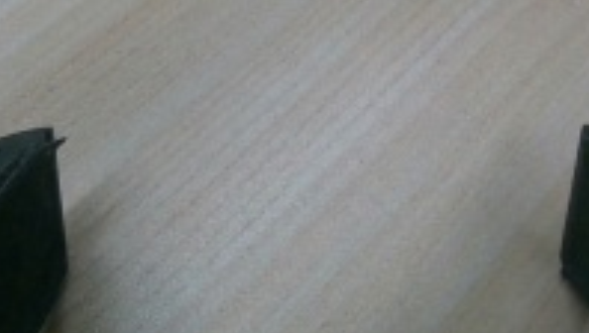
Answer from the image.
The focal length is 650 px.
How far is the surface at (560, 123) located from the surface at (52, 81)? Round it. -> 9 cm
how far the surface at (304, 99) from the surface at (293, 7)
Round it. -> 2 cm
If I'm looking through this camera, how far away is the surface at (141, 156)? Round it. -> 11 cm
